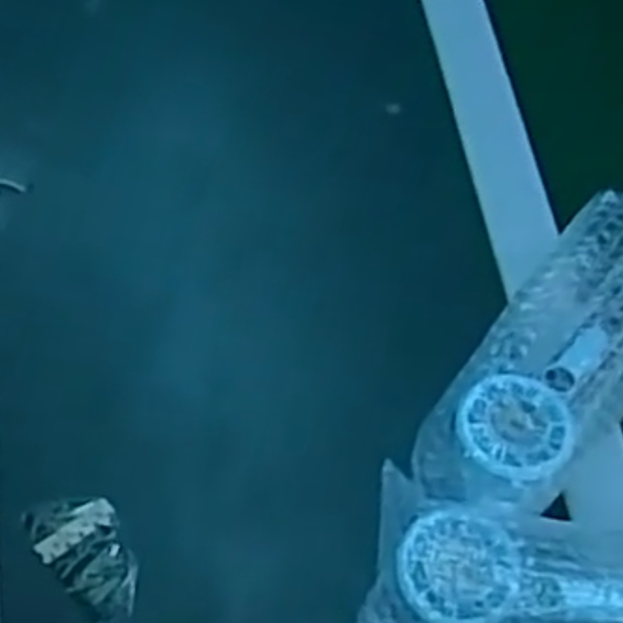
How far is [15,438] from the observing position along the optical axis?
618 mm

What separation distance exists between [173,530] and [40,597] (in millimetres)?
77

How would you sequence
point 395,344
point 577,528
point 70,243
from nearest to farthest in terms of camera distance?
point 577,528 < point 395,344 < point 70,243

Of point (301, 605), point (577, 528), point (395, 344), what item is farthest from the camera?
point (395, 344)

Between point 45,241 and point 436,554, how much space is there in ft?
1.11

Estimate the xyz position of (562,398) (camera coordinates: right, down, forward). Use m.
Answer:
(0.124, 0.043, 0.537)

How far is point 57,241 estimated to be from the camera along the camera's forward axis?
690mm

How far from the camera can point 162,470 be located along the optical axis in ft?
1.98

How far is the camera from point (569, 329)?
54.7 cm

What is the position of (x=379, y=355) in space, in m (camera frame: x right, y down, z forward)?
(0.038, 0.025, 0.607)

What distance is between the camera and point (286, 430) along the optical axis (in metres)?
0.60

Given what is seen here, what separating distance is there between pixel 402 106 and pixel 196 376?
0.706 feet

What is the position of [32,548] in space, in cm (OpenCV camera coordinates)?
(-14.5, 12.3, 56.0)

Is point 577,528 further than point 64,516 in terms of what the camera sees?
No

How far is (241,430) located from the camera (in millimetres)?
611

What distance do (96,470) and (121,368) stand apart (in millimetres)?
68

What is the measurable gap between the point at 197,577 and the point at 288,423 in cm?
9.9

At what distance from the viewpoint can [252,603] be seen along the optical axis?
0.55 m

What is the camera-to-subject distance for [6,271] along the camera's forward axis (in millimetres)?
678

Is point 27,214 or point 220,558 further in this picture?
point 27,214

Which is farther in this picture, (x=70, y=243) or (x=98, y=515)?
(x=70, y=243)

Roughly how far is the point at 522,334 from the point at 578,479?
82 millimetres

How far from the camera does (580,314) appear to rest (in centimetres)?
55.0
